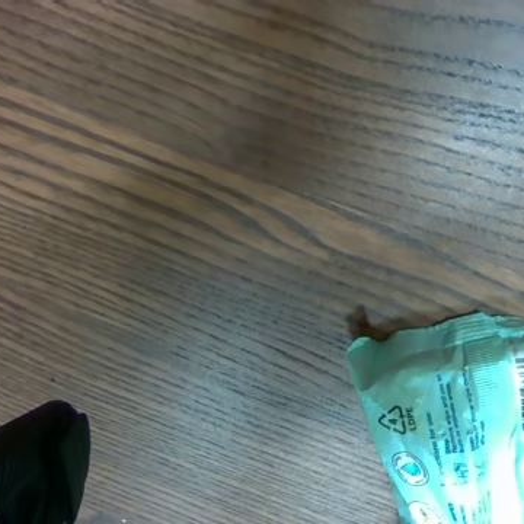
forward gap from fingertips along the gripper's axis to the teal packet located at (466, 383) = 4.4 centimetres
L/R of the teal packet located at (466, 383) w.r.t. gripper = Right
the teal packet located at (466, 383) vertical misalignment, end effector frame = 2.6 centimetres down
